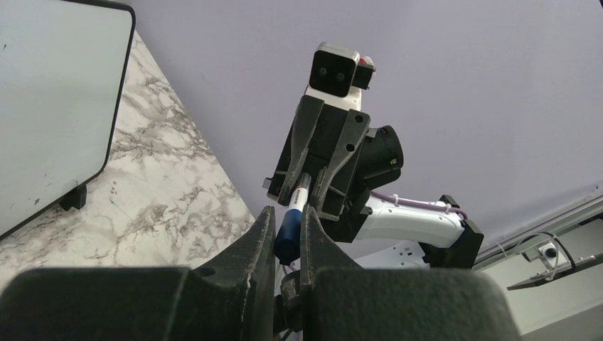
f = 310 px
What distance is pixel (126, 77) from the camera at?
Around 63 centimeters.
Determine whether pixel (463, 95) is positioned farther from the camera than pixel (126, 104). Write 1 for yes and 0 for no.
1
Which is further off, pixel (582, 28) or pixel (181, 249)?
Pixel (582, 28).
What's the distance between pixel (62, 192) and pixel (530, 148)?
Around 92 centimeters.
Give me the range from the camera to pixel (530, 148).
Around 75 centimeters.
